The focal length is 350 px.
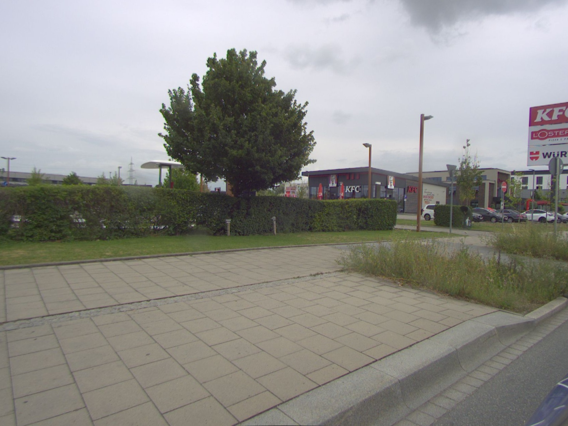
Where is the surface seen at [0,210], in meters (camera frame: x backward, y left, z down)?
(-8.44, 6.77, -0.06)

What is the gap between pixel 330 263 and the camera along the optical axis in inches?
286

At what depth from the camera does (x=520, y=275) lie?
258 inches

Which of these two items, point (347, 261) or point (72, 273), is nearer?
point (72, 273)

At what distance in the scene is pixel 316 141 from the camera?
39.8 feet

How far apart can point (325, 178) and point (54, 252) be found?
55.2m

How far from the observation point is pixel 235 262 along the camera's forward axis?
695cm

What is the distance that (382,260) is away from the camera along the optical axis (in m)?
6.68

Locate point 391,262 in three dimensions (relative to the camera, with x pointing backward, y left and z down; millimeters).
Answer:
(-6906, -2112, 940)

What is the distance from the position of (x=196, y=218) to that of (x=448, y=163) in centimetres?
1214

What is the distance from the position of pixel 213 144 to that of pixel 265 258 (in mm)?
4443

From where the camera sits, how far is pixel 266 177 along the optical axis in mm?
10870

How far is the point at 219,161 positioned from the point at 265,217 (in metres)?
3.21

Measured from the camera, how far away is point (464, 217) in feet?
75.6

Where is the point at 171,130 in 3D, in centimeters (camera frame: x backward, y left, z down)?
(-1180, 378, -267)

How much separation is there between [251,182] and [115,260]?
6025 millimetres

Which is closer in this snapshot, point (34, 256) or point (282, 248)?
point (34, 256)

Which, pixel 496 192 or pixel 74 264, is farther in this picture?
pixel 496 192

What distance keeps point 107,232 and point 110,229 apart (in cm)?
56

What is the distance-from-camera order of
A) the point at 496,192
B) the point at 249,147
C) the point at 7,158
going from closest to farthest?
the point at 249,147 → the point at 7,158 → the point at 496,192

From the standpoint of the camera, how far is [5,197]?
8733 mm

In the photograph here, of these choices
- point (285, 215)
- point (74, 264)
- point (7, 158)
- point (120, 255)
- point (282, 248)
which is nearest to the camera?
point (74, 264)

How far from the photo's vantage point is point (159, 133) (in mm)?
13630
